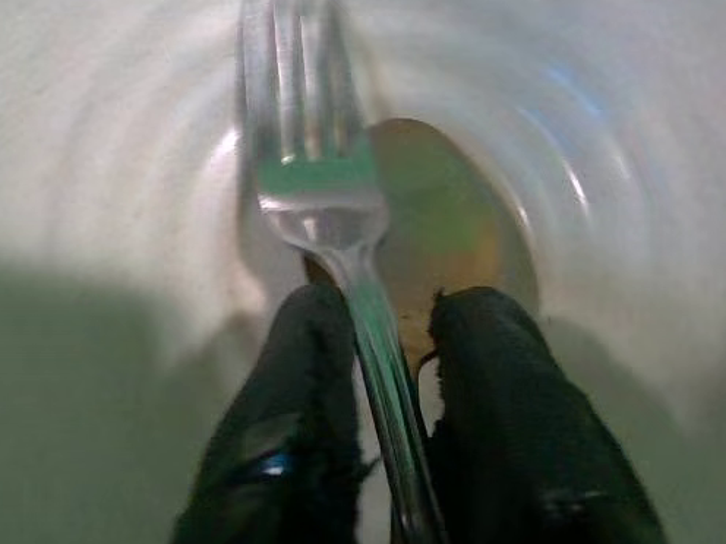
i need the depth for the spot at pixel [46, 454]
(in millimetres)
98 millimetres
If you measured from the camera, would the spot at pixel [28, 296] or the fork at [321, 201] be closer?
The spot at pixel [28, 296]
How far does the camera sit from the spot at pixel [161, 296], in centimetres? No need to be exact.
12 centimetres
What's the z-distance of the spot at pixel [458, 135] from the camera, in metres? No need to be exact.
0.13 metres
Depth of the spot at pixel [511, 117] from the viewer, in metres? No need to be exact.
0.13 metres
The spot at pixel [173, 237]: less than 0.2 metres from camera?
Yes
